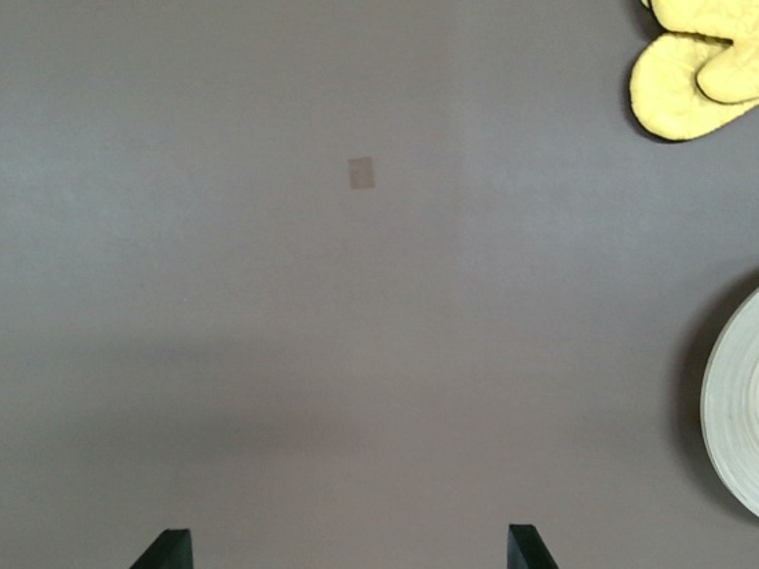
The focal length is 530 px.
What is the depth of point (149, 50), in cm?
51.8
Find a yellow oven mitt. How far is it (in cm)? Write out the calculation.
Pixel: (674, 110)
Endpoints: (656, 39), (712, 129)
Size in pixels = √((712 - 656)² + (129 - 39)²) = 106 px
Real size ≈ 10.1 cm
Depth = focal length · real size / size in pixels = 530 · 10.1 / 106 = 50.5 cm
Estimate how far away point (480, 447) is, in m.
0.565
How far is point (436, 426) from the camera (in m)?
0.563
